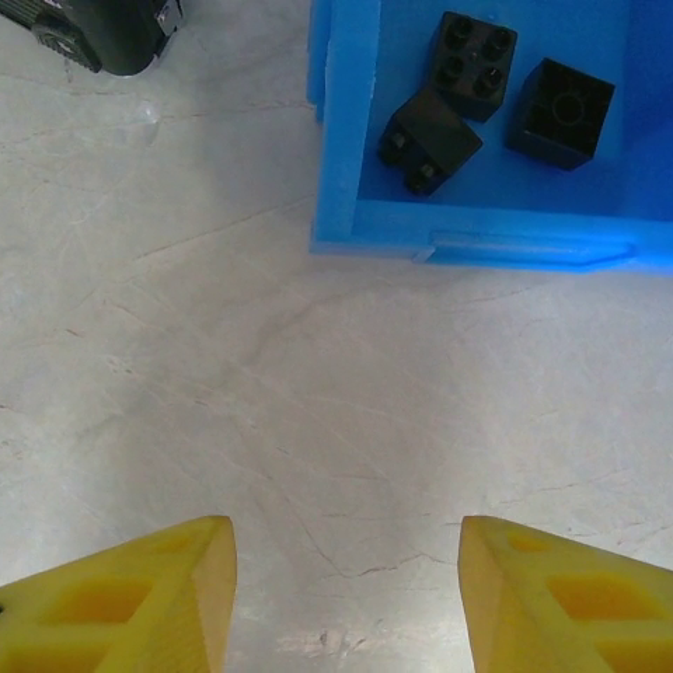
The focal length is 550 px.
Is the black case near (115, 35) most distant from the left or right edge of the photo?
right
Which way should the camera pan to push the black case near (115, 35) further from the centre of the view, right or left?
right
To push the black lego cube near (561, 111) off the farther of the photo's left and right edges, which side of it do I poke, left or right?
right
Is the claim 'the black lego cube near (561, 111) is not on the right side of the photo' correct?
no
